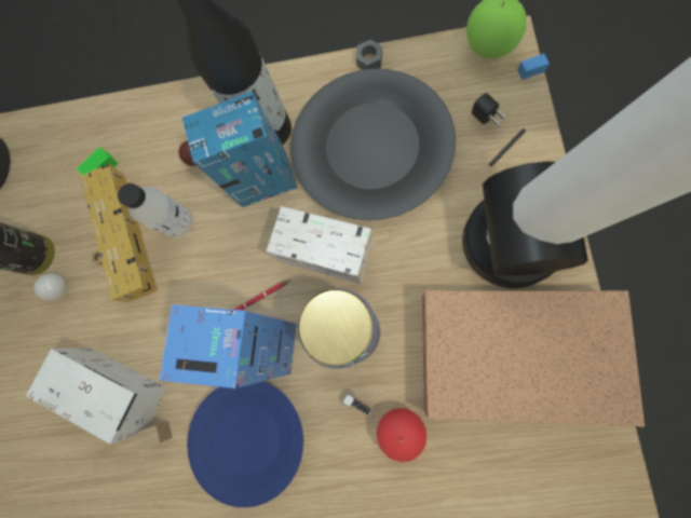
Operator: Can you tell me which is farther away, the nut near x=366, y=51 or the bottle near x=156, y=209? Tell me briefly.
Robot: Probably the nut.
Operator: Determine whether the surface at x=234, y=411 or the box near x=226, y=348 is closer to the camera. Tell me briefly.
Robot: Pretty sure it's the box near x=226, y=348.
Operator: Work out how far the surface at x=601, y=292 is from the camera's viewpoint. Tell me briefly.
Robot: About 49.2 centimetres.
